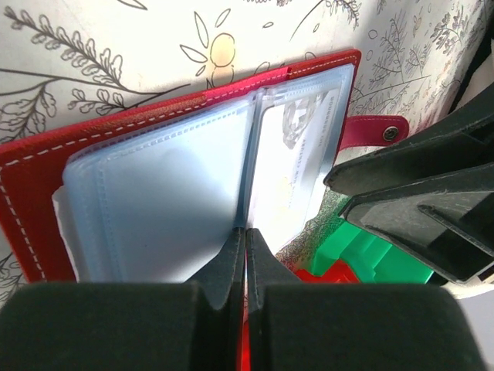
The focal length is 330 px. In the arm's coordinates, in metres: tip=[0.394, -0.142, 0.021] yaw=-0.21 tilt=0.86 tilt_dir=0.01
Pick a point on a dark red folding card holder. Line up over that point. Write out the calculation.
Dark red folding card holder: at (20, 168)
Going straight down, the gripper lands at: (233, 221)
Error right in the picture ≈ -0.065 m
Error up in the picture ≈ 0.069 m
Picture right, in the arm's axes = (cos(yaw), sin(yaw)) = (cos(-0.21), sin(-0.21)) = (0.978, -0.208)
Picture up, in the arm's axes = (-sin(yaw), cos(yaw)) = (0.208, 0.978)
Move = error right × picture right + error up × picture up = -0.065 × (0.978, -0.208) + 0.069 × (0.208, 0.978) = (-0.049, 0.081) m
Target = tip + move = (0.394, -0.142) + (-0.049, 0.081) = (0.345, -0.061) m
Distance to move = √((-0.049)² + 0.081²) = 0.095 m
Lined up before the move (within 0.02 m)? 0.095 ≥ 0.02, so no
